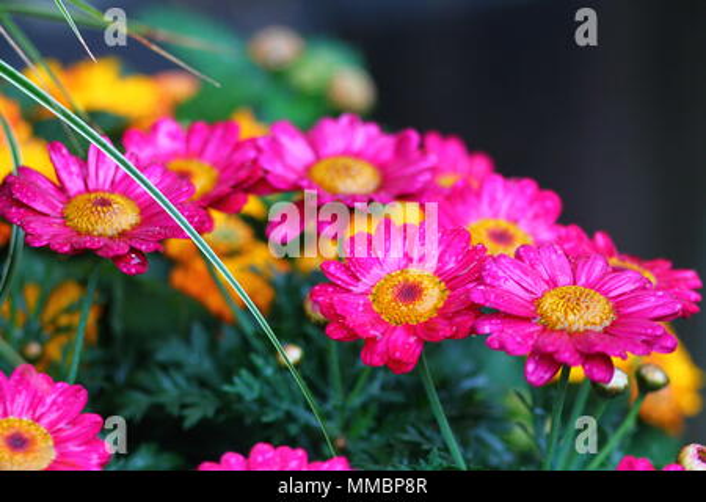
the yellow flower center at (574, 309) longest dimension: 1.9 centimeters
